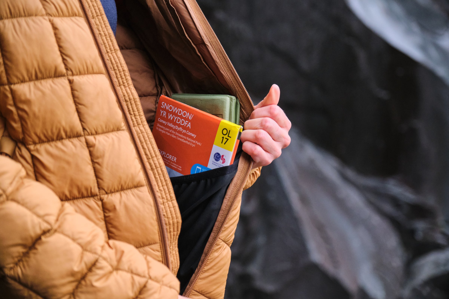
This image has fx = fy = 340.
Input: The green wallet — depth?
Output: 20.3 inches
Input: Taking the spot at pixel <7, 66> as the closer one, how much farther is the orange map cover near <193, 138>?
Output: 5.8 inches
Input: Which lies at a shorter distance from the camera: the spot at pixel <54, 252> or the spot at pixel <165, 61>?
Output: The spot at pixel <54, 252>
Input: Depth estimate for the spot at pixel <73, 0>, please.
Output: 15.5 inches
